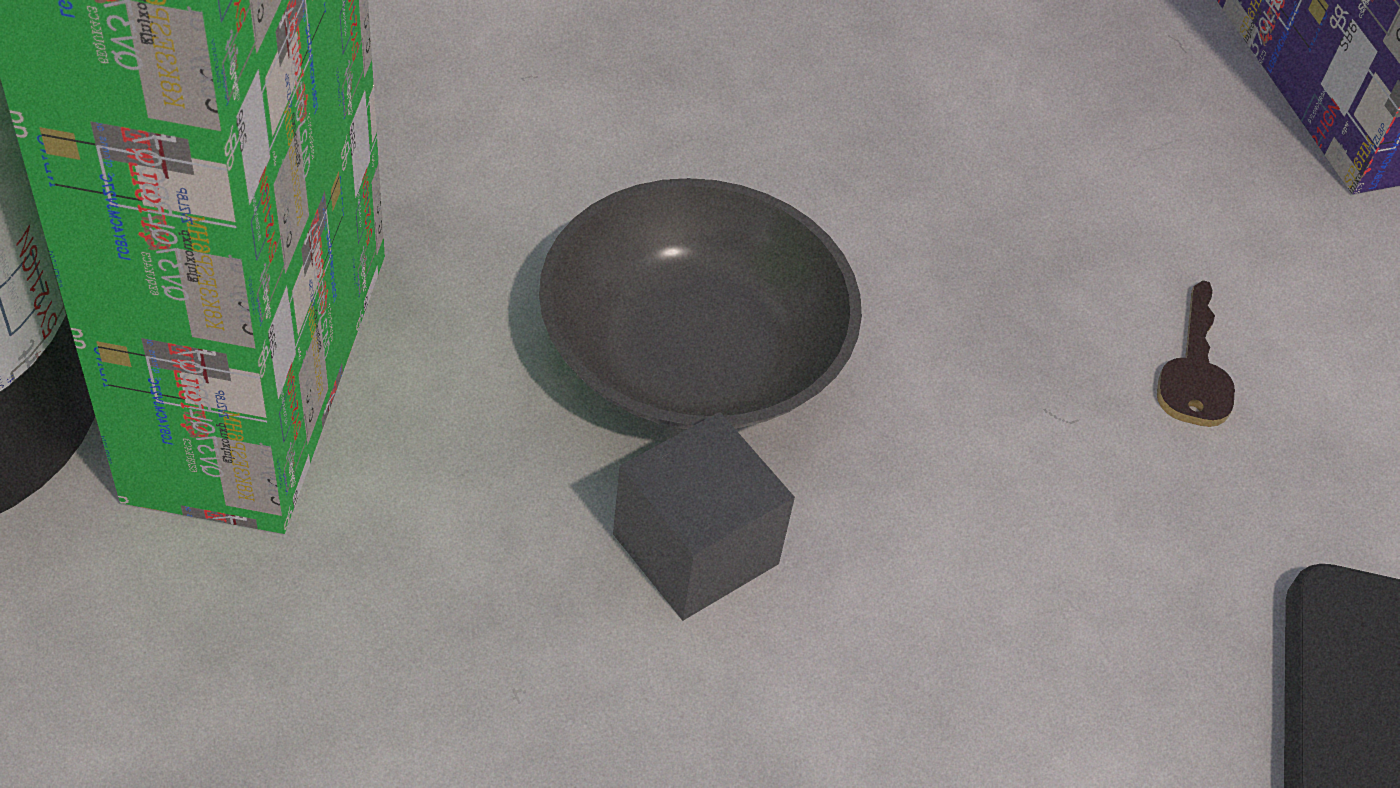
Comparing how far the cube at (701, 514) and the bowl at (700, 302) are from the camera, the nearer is the cube.
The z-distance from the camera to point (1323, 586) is 17.7 inches.
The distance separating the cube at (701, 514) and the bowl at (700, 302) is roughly 3.5 inches.
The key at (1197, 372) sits 19.4 inches from the camera.
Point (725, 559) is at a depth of 16.7 inches.
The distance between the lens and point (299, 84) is 14.9 inches.
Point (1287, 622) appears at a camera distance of 17.6 inches.
